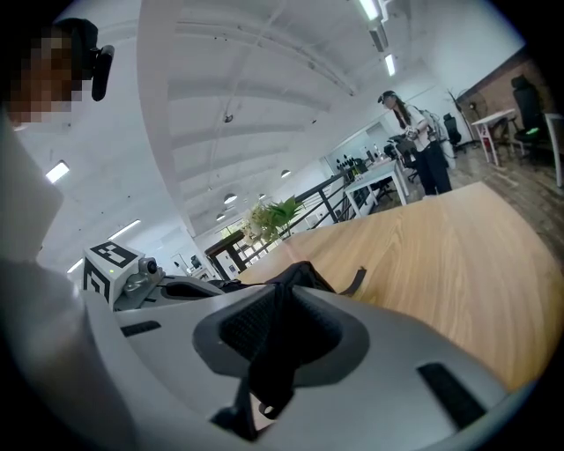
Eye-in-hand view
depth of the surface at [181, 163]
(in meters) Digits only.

3.14

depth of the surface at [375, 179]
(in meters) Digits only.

1.57

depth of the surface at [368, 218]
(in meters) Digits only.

0.58

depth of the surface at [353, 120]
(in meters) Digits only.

3.87

